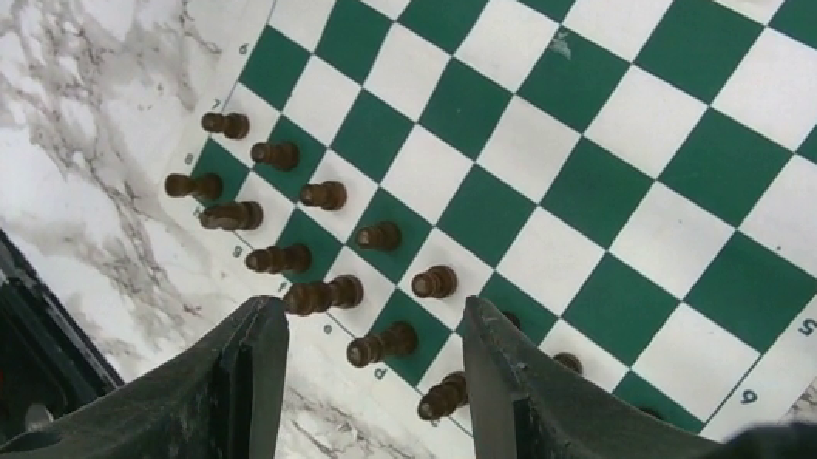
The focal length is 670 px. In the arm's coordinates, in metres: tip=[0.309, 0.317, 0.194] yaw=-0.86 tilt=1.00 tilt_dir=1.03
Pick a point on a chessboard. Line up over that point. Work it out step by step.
Chessboard: at (658, 158)
Going straight down, the gripper lands at: (555, 282)
Gap right in the image ≈ 0.046 m
Gap up in the image ≈ 0.052 m
Image right, in the arm's axes = (cos(yaw), sin(yaw)) = (cos(-0.86), sin(-0.86)) = (0.652, -0.758)
Image up, in the arm's axes = (-sin(yaw), cos(yaw)) = (0.758, 0.652)
Move = gap right × image right + gap up × image up = 0.046 × (0.652, -0.758) + 0.052 × (0.758, 0.652) = (0.069, -0.001) m
New position = tip + move = (0.309, 0.317) + (0.069, -0.001) = (0.378, 0.316) m
Length of the move = √(0.069² + (-0.001)²) = 0.069 m
Lined up to begin with (within 0.02 m)? 0.069 ≥ 0.02, so no
